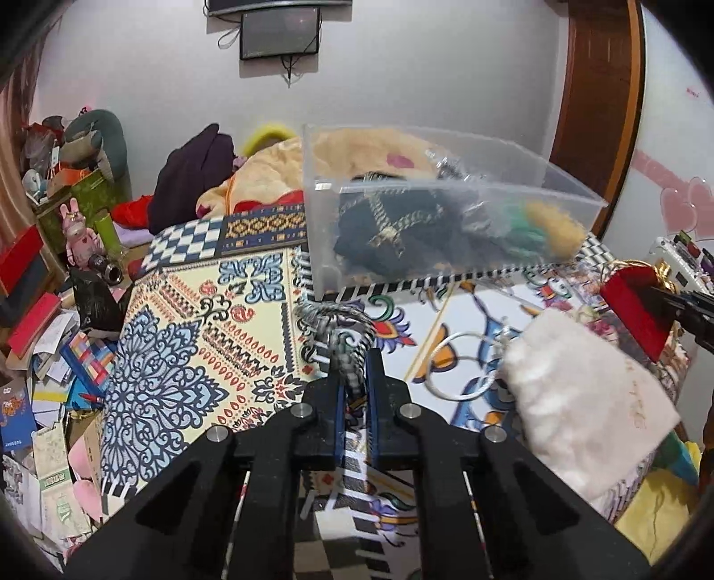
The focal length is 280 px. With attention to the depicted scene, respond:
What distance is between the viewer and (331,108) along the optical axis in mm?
1293

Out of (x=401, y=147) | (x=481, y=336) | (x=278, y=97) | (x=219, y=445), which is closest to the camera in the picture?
(x=219, y=445)

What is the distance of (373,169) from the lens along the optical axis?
10.74 inches

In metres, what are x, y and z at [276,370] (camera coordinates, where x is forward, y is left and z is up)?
(0.138, 0.043, -0.044)

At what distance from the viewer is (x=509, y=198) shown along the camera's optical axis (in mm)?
145

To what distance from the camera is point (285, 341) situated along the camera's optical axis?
152mm

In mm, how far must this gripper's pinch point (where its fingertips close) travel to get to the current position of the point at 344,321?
33

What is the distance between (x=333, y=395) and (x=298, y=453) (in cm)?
2.7

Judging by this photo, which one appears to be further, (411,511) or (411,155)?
(411,155)

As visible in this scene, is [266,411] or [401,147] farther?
[401,147]

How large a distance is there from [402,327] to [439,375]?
3.7cm

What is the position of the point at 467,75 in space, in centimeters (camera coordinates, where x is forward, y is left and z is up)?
(126.7, -71.4, 137.6)

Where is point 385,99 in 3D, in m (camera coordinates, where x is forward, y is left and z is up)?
(1.321, -0.165, 1.097)

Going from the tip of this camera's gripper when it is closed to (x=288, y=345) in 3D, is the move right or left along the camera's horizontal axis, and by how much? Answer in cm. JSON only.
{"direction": "left", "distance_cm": 3.8}

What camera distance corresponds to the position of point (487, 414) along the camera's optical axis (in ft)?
0.388

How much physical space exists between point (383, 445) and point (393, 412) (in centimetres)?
1.3

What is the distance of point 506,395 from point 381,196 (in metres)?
0.125

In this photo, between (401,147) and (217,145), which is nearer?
(401,147)

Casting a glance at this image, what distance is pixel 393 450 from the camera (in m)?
0.063

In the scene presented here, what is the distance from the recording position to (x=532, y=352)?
0.351ft

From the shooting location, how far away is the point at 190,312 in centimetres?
16.2

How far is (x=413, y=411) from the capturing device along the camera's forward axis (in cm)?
7.3

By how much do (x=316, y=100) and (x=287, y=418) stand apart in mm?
1598

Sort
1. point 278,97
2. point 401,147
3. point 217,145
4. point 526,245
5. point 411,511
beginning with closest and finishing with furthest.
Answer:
point 411,511, point 526,245, point 401,147, point 217,145, point 278,97

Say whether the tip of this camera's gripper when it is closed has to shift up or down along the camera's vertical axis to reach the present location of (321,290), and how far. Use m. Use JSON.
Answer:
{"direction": "up", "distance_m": 0.033}

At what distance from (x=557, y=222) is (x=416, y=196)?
5.09 inches

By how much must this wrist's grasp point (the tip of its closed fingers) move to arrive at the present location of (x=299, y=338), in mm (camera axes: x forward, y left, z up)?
(22, 33, 6)
